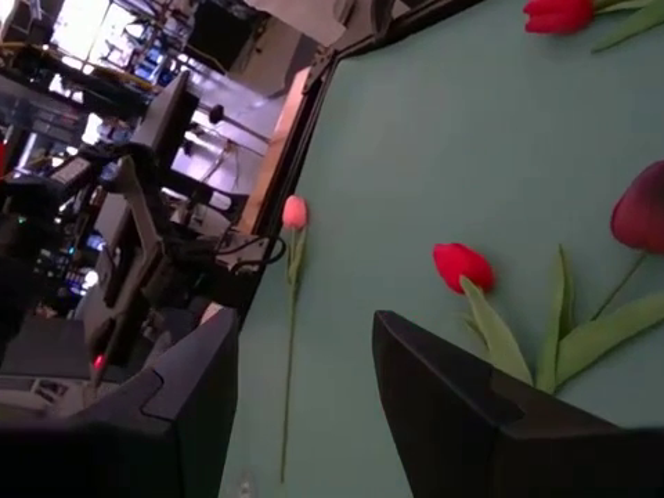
The distance from the camera to the stem @ x=639, y=260 is 248 millimetres.
In the photo, the stem @ x=639, y=260 is found to the right of the gripper.
Seen from the wrist camera, the red tulip @ x=461, y=262 is offset from the fingertips by 126 millimetres to the right.
The arm's lateral step to align the jaws with the dark maroon tulip @ x=655, y=222 is 184 millimetres to the right.
The image puts the dark maroon tulip @ x=655, y=222 at a depth of 223 millimetres.
The red tulip @ x=461, y=262 lies ahead of the gripper tips, along the gripper axis, by 197 millimetres.
